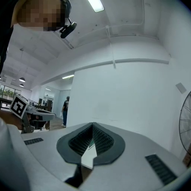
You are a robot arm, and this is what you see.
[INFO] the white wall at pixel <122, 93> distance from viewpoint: 86.4 centimetres
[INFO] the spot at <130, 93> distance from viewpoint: 81.5 centimetres
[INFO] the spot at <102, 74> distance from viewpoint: 107.7 centimetres
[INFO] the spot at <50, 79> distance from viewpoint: 195.4 centimetres
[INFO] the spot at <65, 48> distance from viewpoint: 193.9 centimetres
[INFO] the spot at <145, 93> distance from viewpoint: 71.9 centimetres
